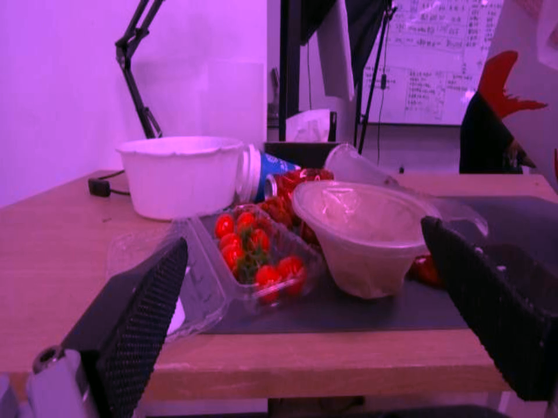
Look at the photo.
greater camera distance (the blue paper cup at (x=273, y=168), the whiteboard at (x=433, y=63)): whiteboard
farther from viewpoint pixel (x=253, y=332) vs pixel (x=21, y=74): pixel (x=21, y=74)
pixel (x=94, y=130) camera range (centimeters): 78.2
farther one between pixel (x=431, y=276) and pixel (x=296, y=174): pixel (x=296, y=174)
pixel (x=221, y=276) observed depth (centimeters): 25.7
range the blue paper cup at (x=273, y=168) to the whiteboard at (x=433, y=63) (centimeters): 260.2
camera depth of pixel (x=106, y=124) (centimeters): 78.1
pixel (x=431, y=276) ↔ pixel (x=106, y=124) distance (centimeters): 84.1
